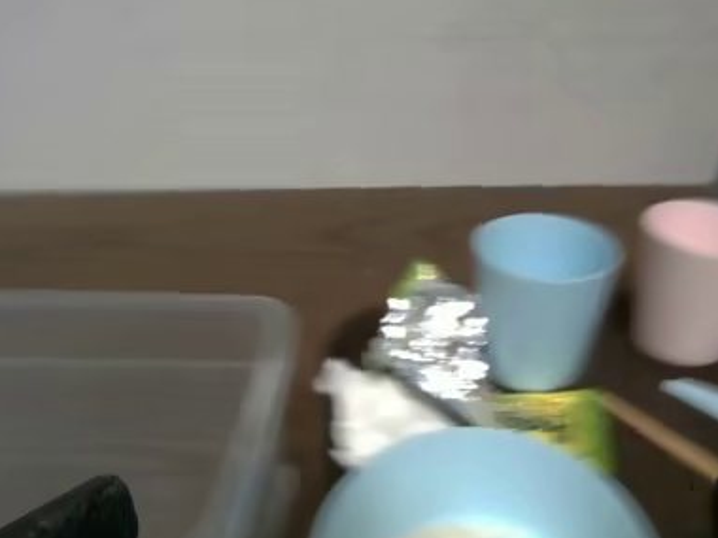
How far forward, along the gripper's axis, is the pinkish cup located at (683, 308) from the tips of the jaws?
237 mm
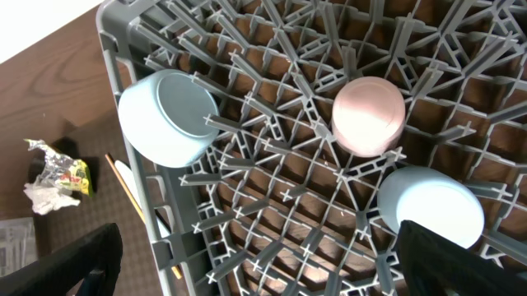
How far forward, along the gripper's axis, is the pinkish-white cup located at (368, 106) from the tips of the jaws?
143 mm
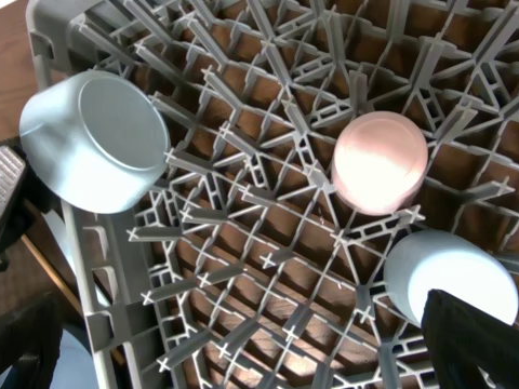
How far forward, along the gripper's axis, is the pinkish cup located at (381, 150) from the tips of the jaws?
142 mm
